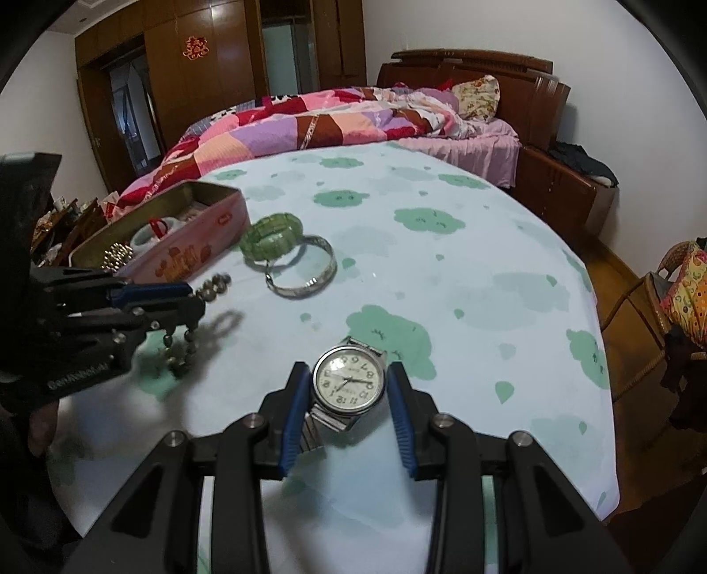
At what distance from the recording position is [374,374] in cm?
12.1

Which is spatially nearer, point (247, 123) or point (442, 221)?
point (442, 221)

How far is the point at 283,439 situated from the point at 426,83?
2.473 metres

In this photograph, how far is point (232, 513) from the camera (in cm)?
4.1

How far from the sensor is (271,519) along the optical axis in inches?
3.47

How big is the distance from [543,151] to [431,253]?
1550 mm

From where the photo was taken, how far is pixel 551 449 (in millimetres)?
92

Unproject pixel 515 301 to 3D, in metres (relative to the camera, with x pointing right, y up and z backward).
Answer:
(0.122, 0.000, -0.167)

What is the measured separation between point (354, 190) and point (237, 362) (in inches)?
9.58

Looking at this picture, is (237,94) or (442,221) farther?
(237,94)

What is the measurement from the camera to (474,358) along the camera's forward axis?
0.143 metres

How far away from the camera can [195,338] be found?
0.568 ft

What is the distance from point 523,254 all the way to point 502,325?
0.092 meters

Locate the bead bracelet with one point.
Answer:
(212,283)

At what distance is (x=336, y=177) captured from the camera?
0.342 metres

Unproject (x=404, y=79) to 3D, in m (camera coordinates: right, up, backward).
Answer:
(0.545, 2.028, -1.813)

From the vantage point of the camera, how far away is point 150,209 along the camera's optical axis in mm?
276

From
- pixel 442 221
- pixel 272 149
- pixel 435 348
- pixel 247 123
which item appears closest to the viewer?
pixel 435 348
